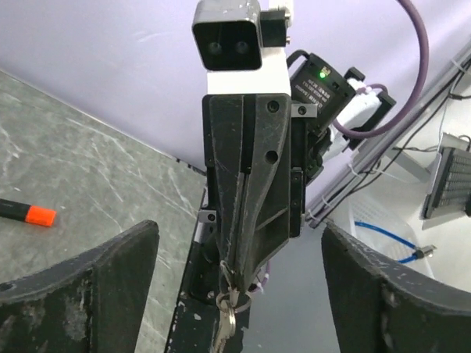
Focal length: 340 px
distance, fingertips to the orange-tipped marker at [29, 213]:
43.7 centimetres
